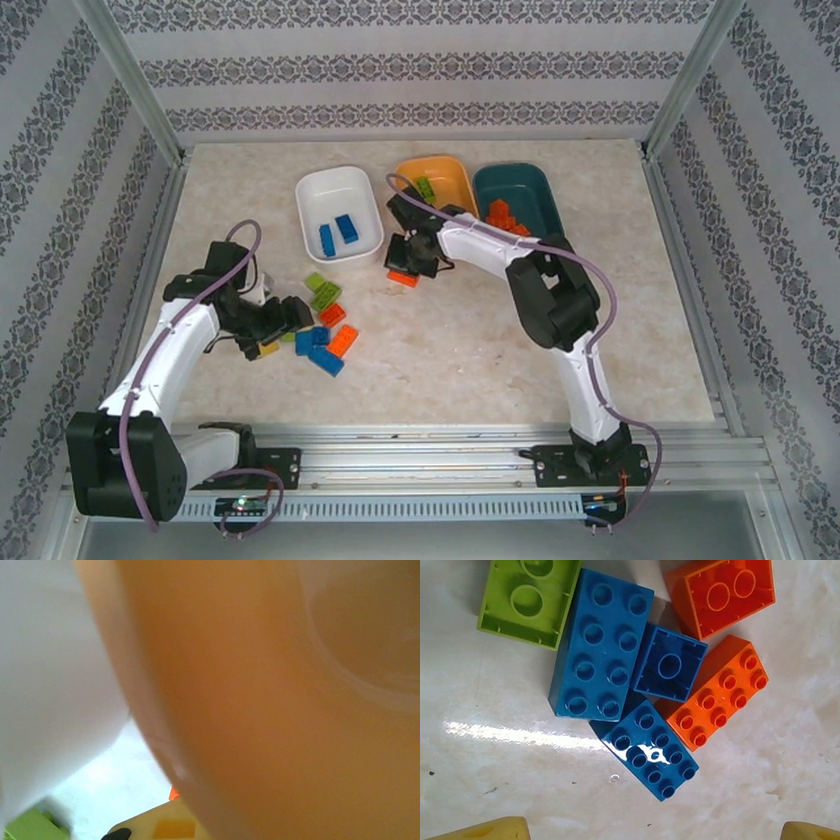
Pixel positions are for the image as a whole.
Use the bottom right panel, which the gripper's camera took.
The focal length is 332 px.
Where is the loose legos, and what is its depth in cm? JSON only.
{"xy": [641, 678], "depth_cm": 15.9}
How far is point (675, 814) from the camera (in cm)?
23.8
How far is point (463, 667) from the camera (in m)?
0.141
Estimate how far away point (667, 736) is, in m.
0.177
